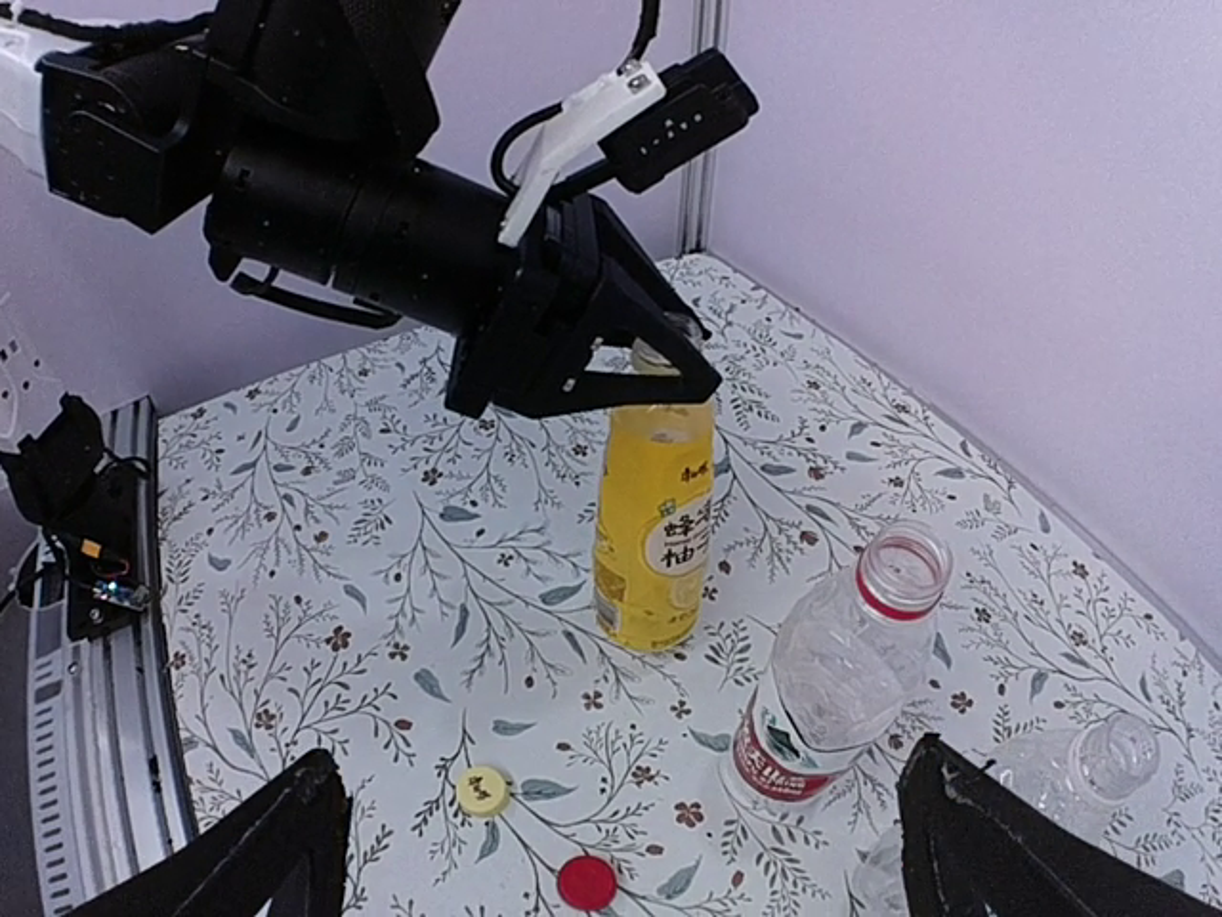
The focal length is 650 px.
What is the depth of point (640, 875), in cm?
30.4
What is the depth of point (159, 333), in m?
0.573
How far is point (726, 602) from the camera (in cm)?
44.1
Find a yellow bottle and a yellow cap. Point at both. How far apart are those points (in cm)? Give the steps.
Yellow bottle: pixel (655, 497), depth ≈ 30.2 cm
Yellow cap: pixel (482, 788), depth ≈ 32.9 cm
Gap in the image plane ≈ 19.2 cm
Depth gap = 32.9 − 30.2 = 2.7 cm
Total distance = √(gap in the image plane² + depth gap²) = √(19.2² + 2.7²) = 19.4 cm
